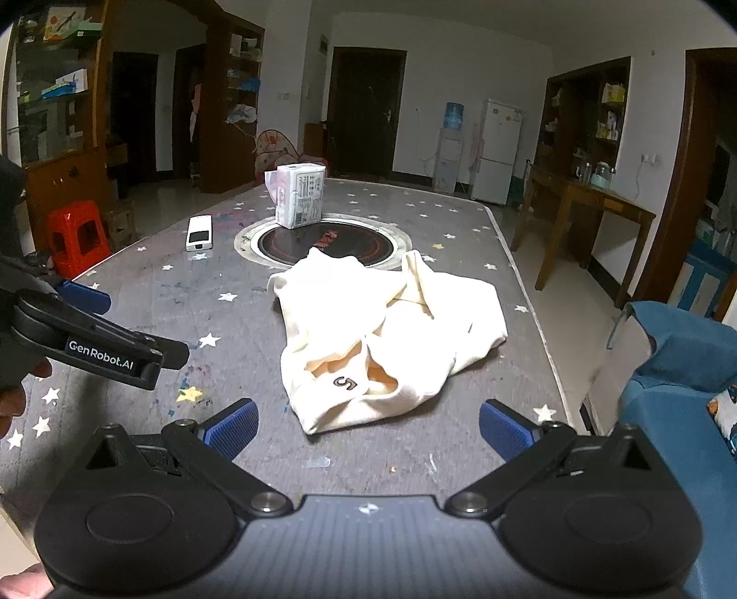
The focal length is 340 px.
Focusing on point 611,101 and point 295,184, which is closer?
point 295,184

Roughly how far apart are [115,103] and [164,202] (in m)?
1.925

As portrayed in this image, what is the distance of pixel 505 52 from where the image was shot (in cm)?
340.5

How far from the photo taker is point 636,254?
1879 millimetres

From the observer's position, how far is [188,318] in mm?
356

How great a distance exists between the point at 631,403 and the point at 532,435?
1057 mm

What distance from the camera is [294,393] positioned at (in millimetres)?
256

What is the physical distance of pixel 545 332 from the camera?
170.7 cm

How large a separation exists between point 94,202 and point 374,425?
7.308ft

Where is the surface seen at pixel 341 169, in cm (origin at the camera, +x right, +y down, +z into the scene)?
(-38.5, -217.0, 465.0)

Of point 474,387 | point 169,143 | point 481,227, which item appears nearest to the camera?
point 474,387

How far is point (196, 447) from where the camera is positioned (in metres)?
0.072

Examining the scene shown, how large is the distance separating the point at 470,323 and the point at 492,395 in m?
0.078

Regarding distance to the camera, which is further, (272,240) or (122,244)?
(122,244)

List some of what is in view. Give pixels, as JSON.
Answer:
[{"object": "cream garment", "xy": [387, 322]}]

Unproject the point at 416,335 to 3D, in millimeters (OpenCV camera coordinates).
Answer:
(44, 15, 309)

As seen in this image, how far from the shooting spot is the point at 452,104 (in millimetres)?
3969

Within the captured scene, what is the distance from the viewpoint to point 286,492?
20.5 centimetres
